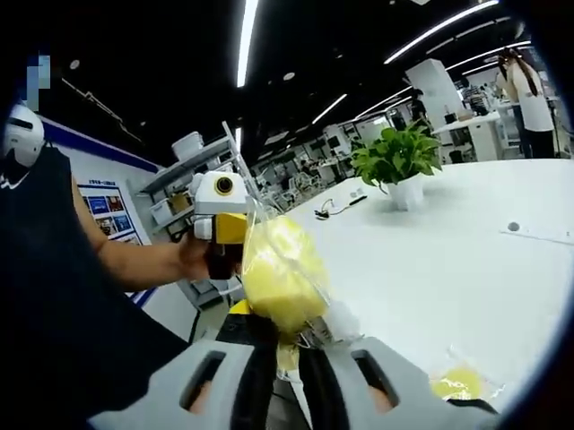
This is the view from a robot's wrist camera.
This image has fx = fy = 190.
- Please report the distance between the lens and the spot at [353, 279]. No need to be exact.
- around 0.5 m
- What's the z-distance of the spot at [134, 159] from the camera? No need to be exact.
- around 2.3 m
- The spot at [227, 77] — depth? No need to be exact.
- around 2.3 m
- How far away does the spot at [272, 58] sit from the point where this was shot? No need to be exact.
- around 2.3 m
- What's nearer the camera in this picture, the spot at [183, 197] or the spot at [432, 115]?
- the spot at [183, 197]
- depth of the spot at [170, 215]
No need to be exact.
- around 2.0 m
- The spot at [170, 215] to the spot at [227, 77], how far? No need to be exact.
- around 2.2 m
